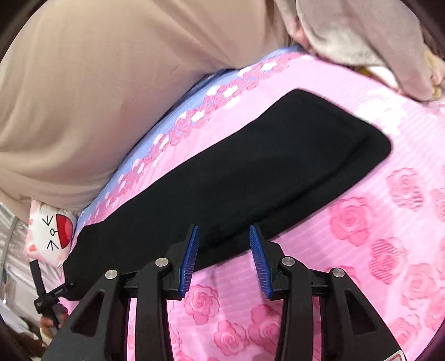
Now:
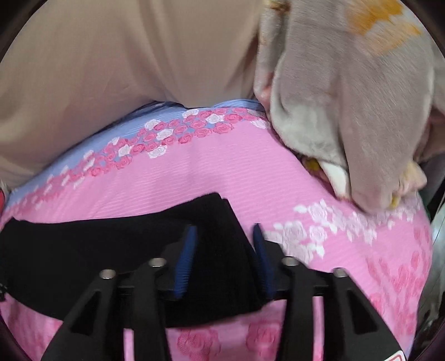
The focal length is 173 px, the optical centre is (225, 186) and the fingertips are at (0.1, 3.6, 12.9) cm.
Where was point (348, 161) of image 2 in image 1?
[386, 61]
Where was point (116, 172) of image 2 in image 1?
[198, 130]
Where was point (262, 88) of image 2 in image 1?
[295, 30]
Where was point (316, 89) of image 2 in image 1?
[334, 15]
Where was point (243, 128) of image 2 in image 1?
[296, 63]
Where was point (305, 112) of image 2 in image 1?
[337, 34]
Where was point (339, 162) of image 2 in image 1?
[380, 63]
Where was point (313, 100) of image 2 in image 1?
[337, 23]
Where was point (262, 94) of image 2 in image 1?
[297, 34]
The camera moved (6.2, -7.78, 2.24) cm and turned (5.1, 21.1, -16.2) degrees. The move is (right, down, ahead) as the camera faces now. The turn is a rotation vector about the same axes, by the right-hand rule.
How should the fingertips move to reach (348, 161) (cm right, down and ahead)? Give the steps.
Same point in image 1: (386, 61)
Lens distortion: too large to triangulate
Depth ≈ 20.0 cm
Right of the camera ≈ 17.6 cm
Down from the camera ≈ -3.6 cm
From the fingertips = (right, down, depth) − fingertips = (17.6, -3.6, 20.0) − (0.1, 3.6, 12.9) = (17.5, -7.2, 7.1) cm
Is that point where the fingertips would close? no
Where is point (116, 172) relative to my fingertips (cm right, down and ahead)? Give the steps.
Same point in image 1: (198, 130)
Lens distortion: large, but it mostly cancels out here
Without the rotation = (198, 130) rotated by (-5.1, -21.1, 16.2) degrees = (145, 126)
Shift in y = 126 − 172 = -46 px
Pixels from centre = 126 − 186 = -60 px
Depth = (focal length × move down − pixels from centre × move ahead) ÷ shift = (173 × (-7.78) − (-60) × 2.24) ÷ (-46) = (-1345.94 − (-134.4)) ÷ (-46) = -1211.54 ÷ (-46) = 26.3 cm
Right of the camera ≈ -19.4 cm
Down from the camera ≈ -2.6 cm
From the fingertips = (right, down, depth) − fingertips = (-19.4, -2.6, 26.3) − (0.1, 3.6, 12.9) = (-19.5, -6.2, 13.4) cm
Is that point where the fingertips would close? no
